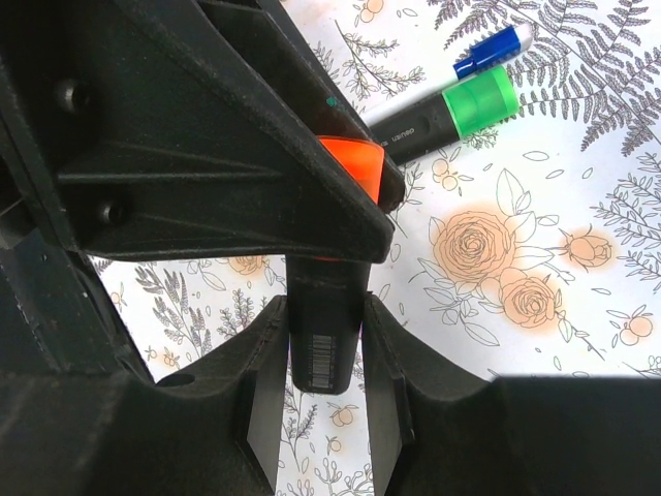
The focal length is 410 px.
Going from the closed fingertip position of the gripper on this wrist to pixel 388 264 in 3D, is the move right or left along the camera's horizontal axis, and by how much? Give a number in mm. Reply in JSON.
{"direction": "right", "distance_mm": 35}

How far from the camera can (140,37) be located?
0.078 metres

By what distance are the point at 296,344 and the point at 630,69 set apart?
211 millimetres

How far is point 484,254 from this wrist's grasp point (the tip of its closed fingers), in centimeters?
11.4

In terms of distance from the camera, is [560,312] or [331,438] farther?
[331,438]

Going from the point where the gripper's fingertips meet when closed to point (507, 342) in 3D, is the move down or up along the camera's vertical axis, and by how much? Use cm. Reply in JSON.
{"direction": "down", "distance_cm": 3.0}

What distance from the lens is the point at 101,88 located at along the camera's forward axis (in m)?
0.086

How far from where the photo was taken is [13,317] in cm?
33.3

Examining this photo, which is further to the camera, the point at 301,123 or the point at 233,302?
the point at 233,302

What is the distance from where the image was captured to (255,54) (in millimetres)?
105

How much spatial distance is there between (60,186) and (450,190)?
189 mm

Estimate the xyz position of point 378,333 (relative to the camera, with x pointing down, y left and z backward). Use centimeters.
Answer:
(2.1, -1.2, -10.5)

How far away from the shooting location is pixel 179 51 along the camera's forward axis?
74 millimetres

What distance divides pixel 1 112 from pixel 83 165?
0.017 meters

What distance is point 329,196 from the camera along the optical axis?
0.316 feet

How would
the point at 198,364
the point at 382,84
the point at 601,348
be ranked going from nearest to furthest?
the point at 198,364, the point at 601,348, the point at 382,84

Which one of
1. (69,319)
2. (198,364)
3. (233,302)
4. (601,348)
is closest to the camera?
(198,364)

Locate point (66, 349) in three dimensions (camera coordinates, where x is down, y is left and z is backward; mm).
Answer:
(77, 209, -317)

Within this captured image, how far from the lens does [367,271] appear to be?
5.12 inches

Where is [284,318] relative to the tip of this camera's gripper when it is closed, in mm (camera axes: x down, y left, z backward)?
(1, 12, 28)

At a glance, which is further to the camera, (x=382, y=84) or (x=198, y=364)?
(x=382, y=84)

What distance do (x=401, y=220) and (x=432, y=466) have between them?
0.624 feet

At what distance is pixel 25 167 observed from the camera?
86mm

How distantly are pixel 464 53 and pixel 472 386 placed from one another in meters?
0.211

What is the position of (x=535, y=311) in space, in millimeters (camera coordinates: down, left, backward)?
(31, -109, -215)

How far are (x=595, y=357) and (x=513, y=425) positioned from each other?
0.217 m

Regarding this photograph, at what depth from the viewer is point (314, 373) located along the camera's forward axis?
6.06 inches
